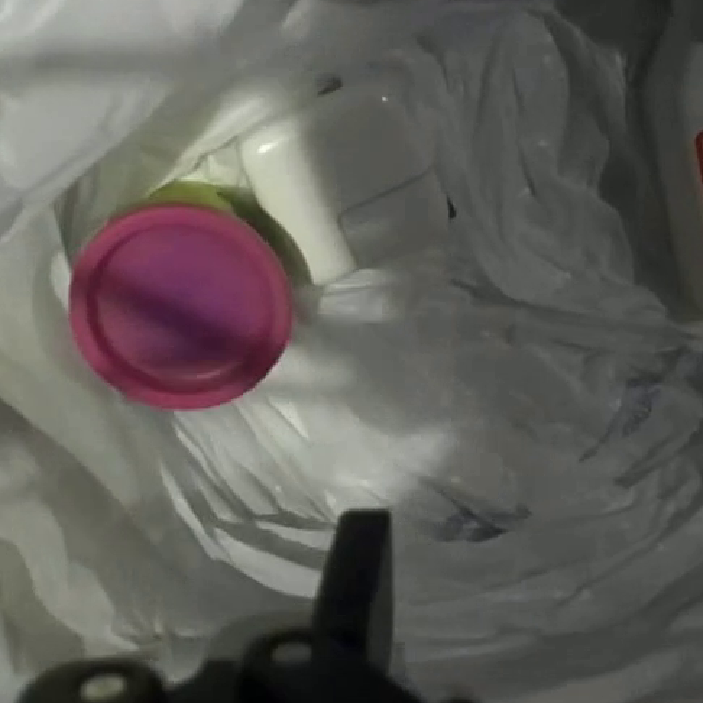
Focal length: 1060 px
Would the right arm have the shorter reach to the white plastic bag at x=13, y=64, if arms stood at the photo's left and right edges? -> No
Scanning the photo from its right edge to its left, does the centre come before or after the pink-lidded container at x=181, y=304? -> Before
